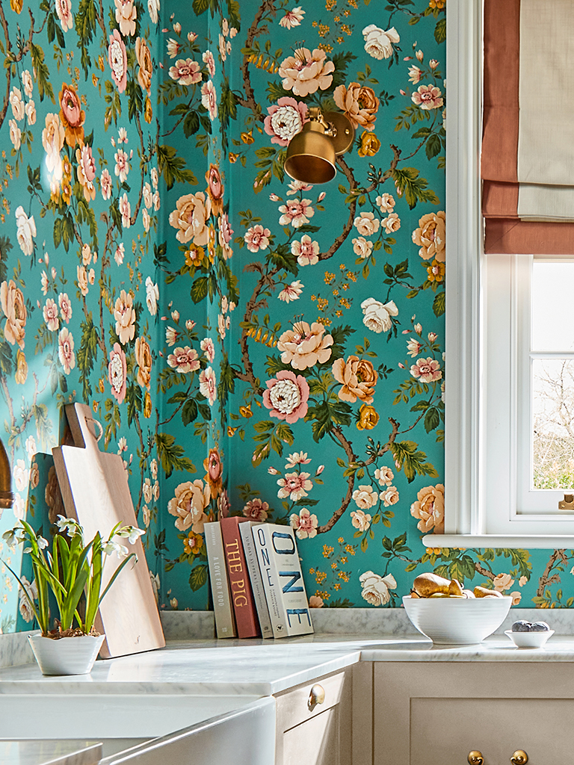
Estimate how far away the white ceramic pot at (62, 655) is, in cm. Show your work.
Opposite edges: (29, 639), (104, 639)
True span ≈ 11.2 cm
Span in the image = 104 - 29 = 75 px
Focal length ≈ 1430 px
Distance from the camera = focal length · true span / span in the image = 1430 · 11.2 / 75 = 213.5 cm
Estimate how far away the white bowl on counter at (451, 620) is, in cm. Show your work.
Opposite edges: (403, 608), (511, 605)
True span ≈ 21.4 cm
Span in the image = √((511 - 403)² + (608 - 605)²) = 108 px
Distance from the camera = focal length · true span / span in the image = 1430 · 21.4 / 108 = 283.4 cm
